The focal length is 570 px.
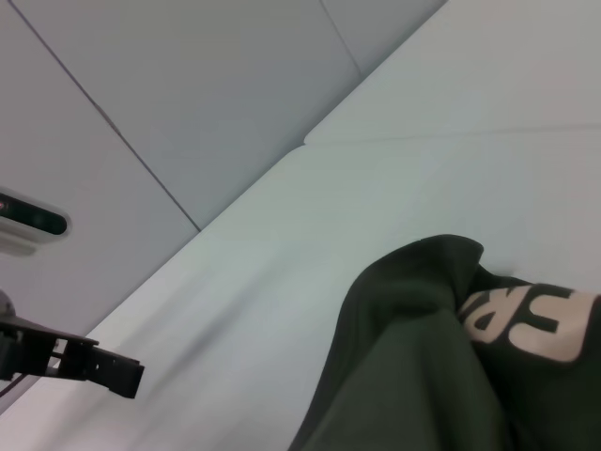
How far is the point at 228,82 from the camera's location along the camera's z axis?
2.807 ft

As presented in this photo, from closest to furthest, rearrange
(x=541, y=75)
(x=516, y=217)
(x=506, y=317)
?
(x=506, y=317), (x=516, y=217), (x=541, y=75)

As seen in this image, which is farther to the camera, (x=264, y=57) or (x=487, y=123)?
(x=264, y=57)

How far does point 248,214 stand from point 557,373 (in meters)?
0.54

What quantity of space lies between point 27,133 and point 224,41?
11.95 inches

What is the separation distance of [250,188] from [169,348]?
1.083 feet

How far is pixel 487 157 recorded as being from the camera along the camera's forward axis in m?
0.54

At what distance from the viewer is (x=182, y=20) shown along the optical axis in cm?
80.8

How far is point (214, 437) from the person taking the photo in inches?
17.77

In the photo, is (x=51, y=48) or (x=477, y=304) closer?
(x=477, y=304)

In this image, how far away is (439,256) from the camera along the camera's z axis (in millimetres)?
393

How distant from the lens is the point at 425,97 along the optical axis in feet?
2.47

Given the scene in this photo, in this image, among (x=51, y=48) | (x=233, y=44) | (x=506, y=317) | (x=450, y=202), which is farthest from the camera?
(x=233, y=44)

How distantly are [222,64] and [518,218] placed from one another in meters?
0.55

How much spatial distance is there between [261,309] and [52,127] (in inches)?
15.46

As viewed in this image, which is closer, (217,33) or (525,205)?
(525,205)

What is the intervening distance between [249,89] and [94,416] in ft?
1.68

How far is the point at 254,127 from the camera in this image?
88.7cm

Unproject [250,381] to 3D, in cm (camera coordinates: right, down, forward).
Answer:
(-4.7, 13.0, 48.2)

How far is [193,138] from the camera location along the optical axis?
837 millimetres

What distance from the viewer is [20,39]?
0.71 m

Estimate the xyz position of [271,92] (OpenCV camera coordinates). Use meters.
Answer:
(-0.053, -0.213, 0.895)

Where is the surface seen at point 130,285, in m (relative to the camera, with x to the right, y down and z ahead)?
(-0.248, 0.081, 0.811)
